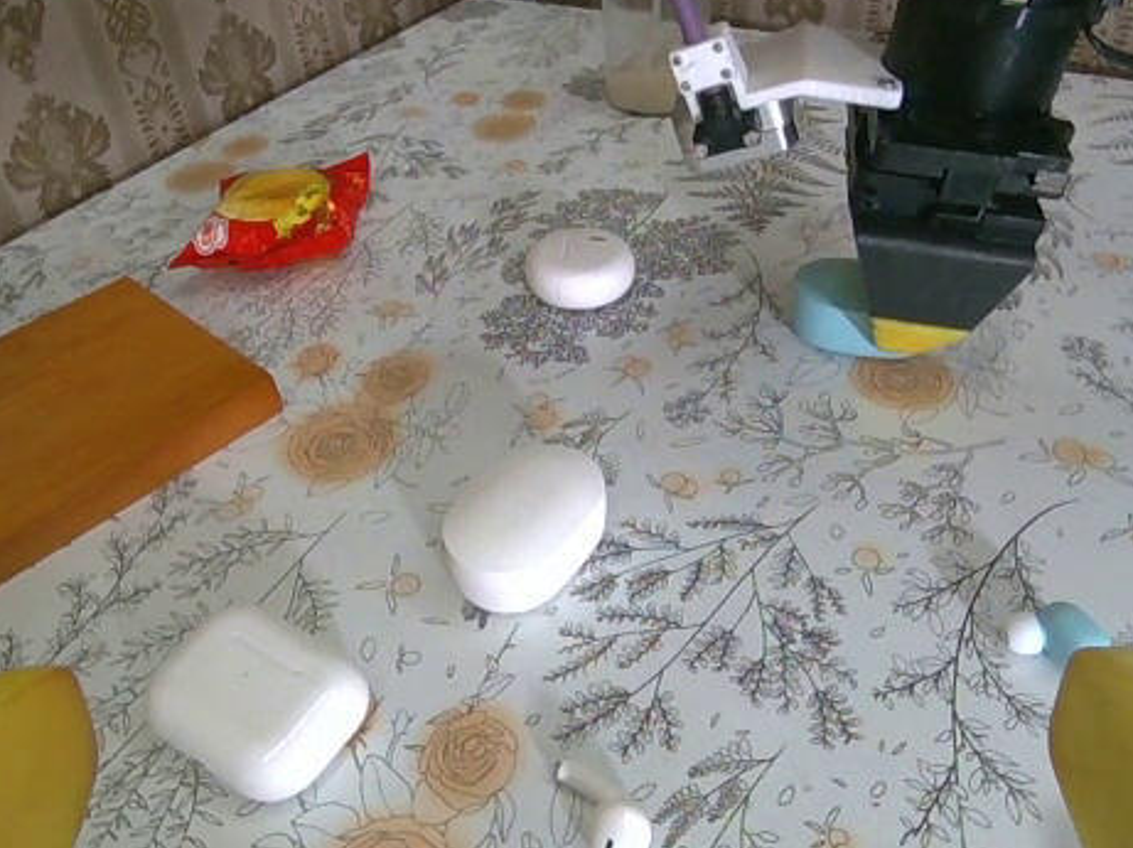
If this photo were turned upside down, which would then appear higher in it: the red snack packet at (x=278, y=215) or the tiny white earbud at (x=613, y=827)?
the tiny white earbud

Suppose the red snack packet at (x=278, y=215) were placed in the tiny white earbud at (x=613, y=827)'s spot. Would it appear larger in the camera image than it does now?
yes

